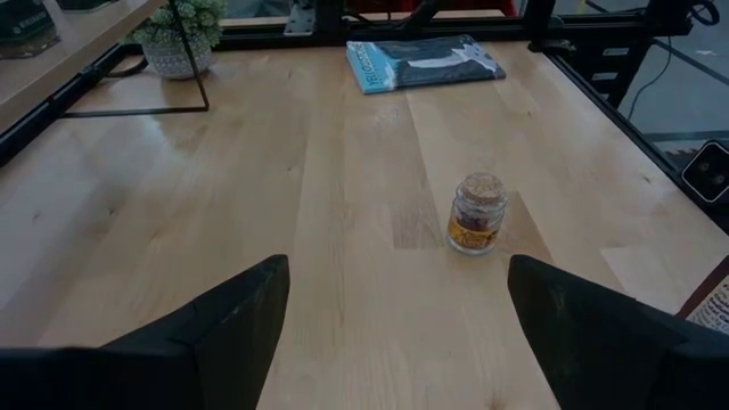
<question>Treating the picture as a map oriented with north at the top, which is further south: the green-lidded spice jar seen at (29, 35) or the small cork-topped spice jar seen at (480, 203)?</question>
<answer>The small cork-topped spice jar</answer>
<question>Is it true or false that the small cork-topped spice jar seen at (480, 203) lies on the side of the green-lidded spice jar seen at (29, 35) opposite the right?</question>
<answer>False</answer>
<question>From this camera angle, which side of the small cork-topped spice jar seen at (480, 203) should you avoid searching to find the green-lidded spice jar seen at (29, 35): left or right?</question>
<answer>Right</answer>
